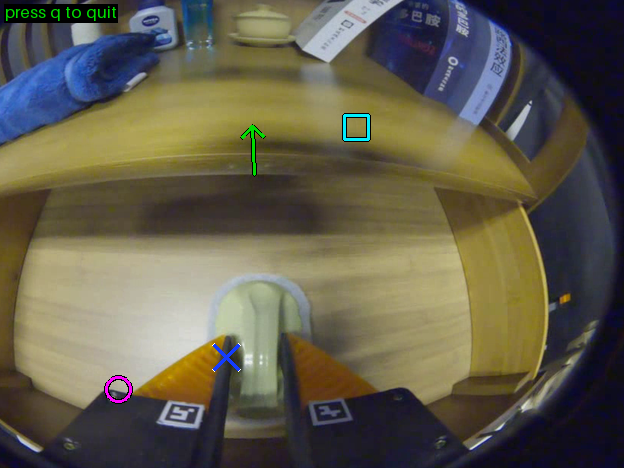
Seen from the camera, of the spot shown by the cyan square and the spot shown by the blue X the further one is the spot shown by the cyan square.
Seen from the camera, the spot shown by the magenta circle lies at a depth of 105 mm.
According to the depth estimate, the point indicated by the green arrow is 114 mm from the camera.
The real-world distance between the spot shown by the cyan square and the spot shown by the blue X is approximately 161 mm.
